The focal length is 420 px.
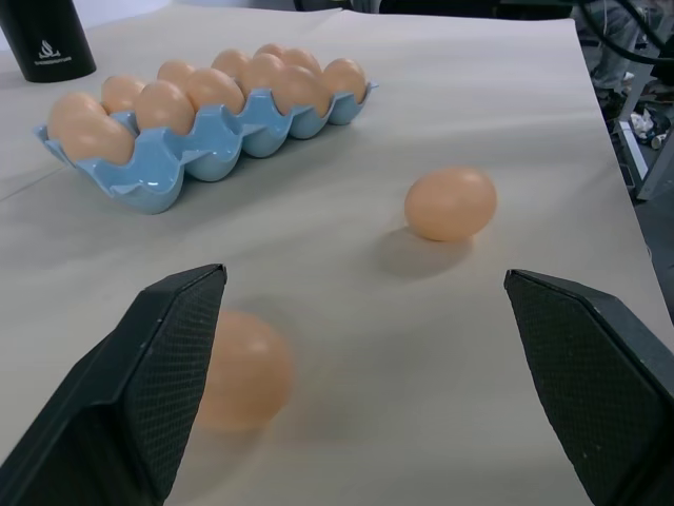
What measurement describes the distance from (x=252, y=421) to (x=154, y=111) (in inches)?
8.96

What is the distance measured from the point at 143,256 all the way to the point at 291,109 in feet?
0.491

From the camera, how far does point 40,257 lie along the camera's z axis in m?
0.221

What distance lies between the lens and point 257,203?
0.257m

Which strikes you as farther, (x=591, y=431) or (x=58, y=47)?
(x=58, y=47)

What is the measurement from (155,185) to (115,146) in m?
0.037

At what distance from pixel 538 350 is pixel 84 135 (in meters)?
0.265

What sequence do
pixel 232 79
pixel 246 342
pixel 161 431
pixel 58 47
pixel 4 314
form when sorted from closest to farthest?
1. pixel 161 431
2. pixel 246 342
3. pixel 4 314
4. pixel 232 79
5. pixel 58 47

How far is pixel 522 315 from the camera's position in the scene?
9.6 cm

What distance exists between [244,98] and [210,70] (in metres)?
0.034

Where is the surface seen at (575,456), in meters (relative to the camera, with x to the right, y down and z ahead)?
(0.043, 0.036, 0.073)

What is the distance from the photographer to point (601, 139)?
1.048 ft

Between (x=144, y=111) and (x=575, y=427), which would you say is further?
(x=144, y=111)

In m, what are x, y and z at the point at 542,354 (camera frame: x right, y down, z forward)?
(0.043, 0.021, 0.086)

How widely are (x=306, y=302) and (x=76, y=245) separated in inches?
5.60

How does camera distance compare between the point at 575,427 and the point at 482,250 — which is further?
the point at 482,250

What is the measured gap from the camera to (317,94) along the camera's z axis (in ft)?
1.016

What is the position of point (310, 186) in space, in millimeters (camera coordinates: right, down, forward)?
(-17, -44, 271)

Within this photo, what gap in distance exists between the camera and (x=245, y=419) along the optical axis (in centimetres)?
12.3

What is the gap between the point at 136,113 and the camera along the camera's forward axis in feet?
0.914

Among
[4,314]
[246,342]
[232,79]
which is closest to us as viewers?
[246,342]

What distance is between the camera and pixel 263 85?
322 mm

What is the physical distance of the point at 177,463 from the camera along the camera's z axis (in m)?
0.073
